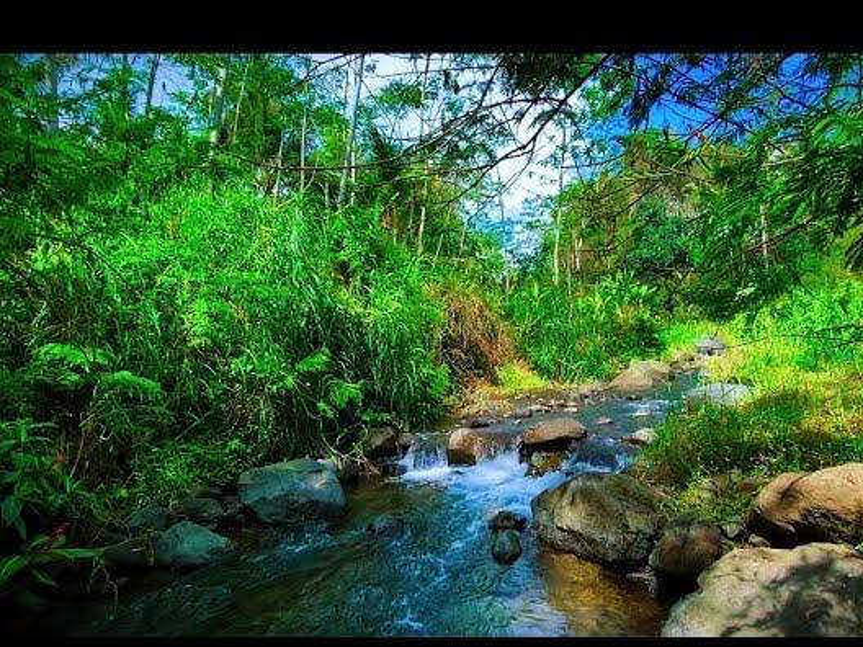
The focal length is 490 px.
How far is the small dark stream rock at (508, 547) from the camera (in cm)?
359.2
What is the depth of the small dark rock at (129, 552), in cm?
330.2
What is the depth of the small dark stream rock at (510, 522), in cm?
401.6
